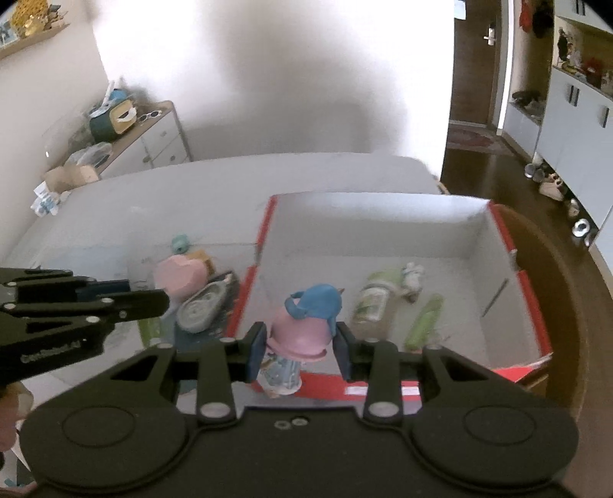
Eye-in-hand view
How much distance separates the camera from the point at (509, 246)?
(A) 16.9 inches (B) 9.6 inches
(B)
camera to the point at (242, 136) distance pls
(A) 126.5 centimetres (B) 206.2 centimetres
(A)
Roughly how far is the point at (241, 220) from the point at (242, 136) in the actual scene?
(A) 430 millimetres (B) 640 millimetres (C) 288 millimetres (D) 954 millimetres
(D)
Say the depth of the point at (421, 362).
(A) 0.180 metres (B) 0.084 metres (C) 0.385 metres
(B)
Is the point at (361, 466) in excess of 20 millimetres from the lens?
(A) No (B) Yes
(B)
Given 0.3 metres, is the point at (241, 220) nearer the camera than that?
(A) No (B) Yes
(A)
